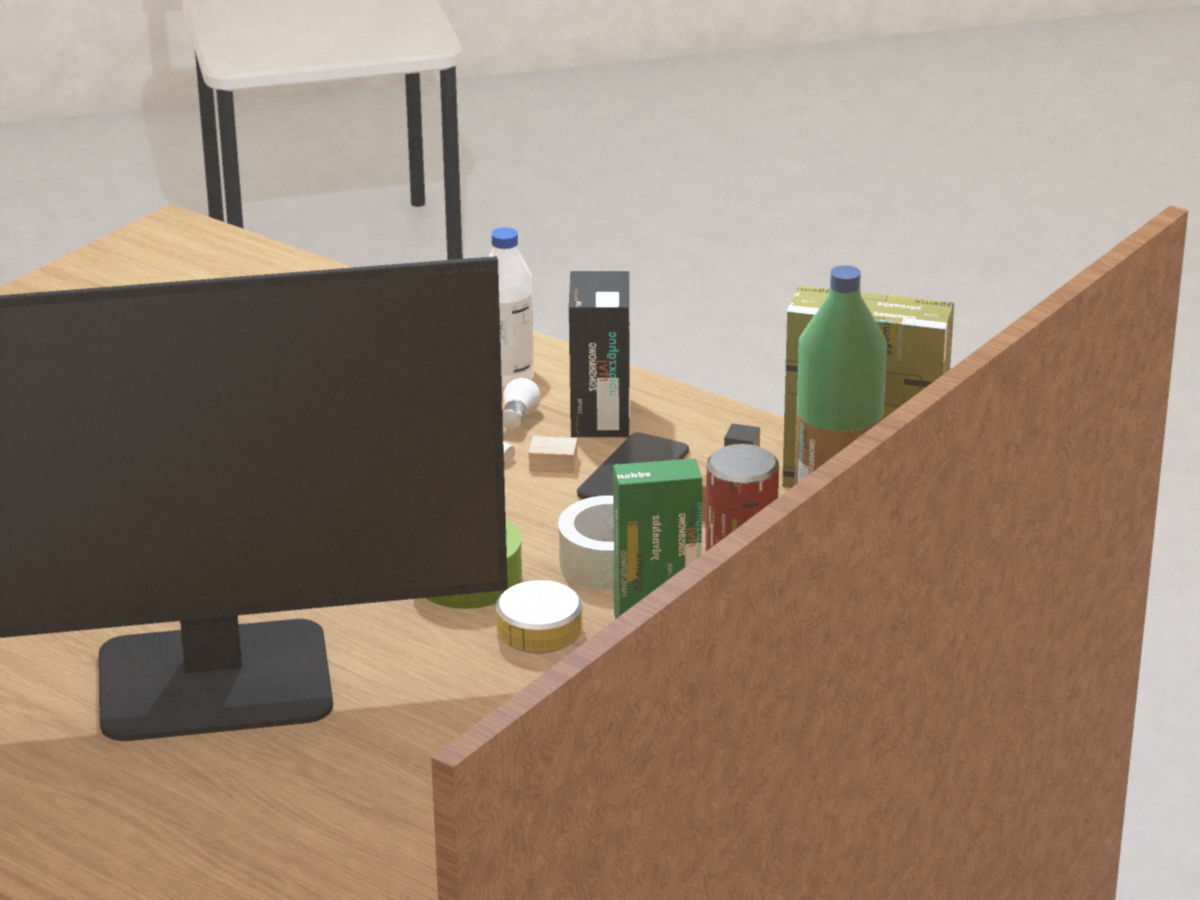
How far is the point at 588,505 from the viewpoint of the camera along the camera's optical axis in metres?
2.918

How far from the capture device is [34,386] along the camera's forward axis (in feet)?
8.326

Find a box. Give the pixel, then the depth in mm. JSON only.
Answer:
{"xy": [653, 526], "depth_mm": 2738}

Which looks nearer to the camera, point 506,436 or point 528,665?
point 528,665

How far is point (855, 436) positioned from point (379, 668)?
0.529m

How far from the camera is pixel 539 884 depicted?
212.6cm

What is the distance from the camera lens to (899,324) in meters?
2.907

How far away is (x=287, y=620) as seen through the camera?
280.6 cm

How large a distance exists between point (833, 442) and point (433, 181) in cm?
269.4

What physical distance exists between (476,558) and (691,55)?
3.406m

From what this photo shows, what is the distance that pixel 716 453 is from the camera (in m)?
2.885

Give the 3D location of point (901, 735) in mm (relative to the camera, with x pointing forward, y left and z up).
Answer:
(2577, -275, -260)

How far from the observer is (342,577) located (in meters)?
2.690

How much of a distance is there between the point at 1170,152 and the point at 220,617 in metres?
3.261

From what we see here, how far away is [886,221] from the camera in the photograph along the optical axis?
17.244ft

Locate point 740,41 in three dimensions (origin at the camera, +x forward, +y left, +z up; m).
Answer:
(5.976, -0.297, 0.863)

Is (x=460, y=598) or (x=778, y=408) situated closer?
(x=460, y=598)

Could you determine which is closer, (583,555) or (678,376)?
(583,555)
